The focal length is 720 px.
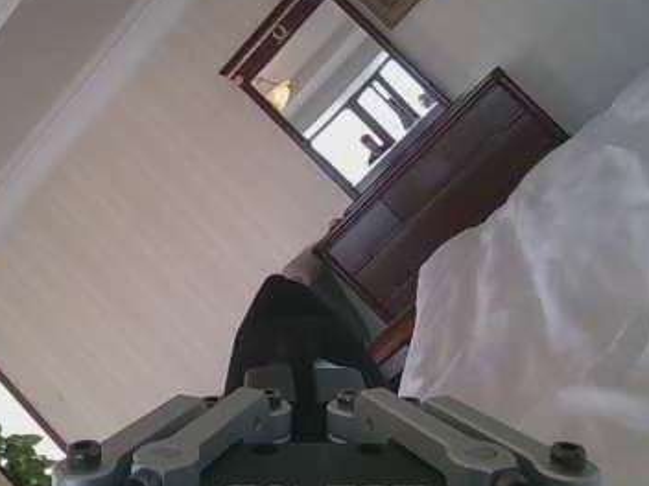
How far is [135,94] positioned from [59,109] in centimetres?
42.5

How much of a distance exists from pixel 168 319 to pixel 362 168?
1338mm

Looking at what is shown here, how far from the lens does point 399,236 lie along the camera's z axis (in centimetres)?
321.4

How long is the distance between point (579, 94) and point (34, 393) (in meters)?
3.339

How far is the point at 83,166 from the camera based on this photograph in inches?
151.78

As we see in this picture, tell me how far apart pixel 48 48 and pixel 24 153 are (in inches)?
30.11

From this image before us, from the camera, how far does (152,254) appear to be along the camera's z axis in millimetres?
3872

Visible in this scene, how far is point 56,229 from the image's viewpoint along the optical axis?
3936 mm

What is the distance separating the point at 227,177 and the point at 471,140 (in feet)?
4.255

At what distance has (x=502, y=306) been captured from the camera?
0.957 m

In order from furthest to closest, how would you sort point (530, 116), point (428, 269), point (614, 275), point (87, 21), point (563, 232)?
point (87, 21)
point (530, 116)
point (428, 269)
point (563, 232)
point (614, 275)

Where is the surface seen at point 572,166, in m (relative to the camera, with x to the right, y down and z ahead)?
(0.450, -0.141, 1.352)

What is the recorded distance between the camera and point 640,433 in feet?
1.557

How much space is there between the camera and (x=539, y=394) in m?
0.661

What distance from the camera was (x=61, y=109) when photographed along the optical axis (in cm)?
376.2

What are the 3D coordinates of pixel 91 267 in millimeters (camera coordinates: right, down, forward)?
(-1299, 138, 3936)

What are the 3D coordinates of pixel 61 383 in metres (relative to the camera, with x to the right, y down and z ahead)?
(-1.510, 0.811, 4.065)

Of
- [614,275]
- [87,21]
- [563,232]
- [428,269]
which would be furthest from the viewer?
[87,21]

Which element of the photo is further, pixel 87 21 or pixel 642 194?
pixel 87 21

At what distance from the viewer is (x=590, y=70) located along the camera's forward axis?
3401 millimetres

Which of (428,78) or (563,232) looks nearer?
(563,232)

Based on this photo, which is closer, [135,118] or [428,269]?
[428,269]

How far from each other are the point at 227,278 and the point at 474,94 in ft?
5.240
